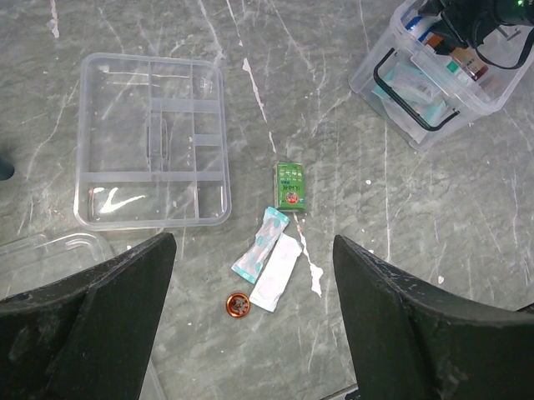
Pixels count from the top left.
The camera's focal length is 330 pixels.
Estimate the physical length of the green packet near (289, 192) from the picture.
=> At its longest, the green packet near (289, 192) measures roughly 5.9cm.
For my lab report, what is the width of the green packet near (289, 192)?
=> Side to side, the width of the green packet near (289, 192) is about 3.5cm.
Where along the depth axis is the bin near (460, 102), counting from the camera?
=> The photo places the bin near (460, 102) at a depth of 37.1cm.
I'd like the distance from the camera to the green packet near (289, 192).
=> The green packet near (289, 192) sits 38.5cm from the camera.
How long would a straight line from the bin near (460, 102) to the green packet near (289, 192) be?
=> A string stretched from the bin near (460, 102) to the green packet near (289, 192) would measure 22.2cm.
